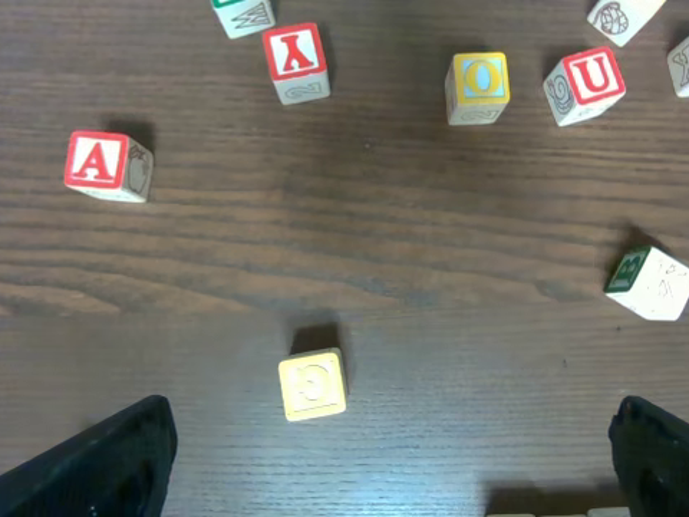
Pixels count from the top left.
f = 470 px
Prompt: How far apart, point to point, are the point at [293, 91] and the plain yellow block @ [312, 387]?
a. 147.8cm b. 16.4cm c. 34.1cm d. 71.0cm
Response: b.

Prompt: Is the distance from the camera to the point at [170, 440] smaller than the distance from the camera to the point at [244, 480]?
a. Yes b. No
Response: a.

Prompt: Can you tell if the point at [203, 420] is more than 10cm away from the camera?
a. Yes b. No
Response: a.

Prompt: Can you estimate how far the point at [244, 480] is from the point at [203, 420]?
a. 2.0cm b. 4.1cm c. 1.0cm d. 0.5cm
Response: b.

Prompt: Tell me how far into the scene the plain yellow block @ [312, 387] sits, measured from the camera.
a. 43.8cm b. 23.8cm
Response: b.

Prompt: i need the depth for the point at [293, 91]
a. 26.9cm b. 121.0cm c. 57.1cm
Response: a.

